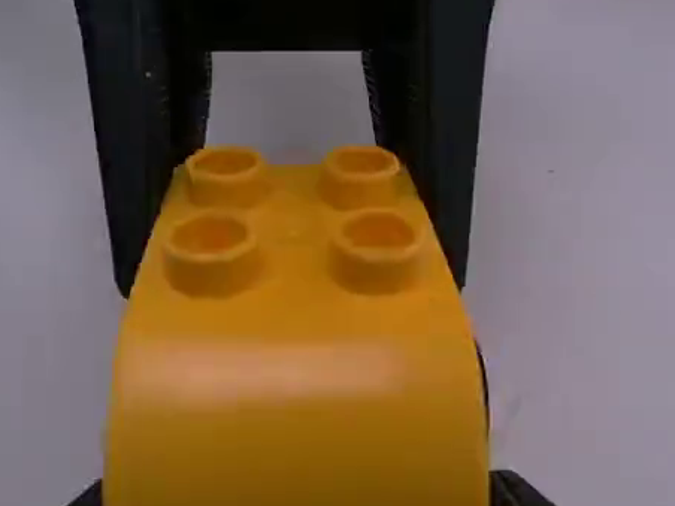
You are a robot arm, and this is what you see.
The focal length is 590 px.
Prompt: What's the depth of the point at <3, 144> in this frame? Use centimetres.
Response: 20.2

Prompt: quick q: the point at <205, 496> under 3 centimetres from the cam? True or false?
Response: false

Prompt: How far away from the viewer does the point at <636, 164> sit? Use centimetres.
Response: 20.2

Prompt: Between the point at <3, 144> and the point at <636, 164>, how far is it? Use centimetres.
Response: 21.7

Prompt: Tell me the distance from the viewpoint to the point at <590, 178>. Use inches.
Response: 7.7

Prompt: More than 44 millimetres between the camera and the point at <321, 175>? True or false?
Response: true

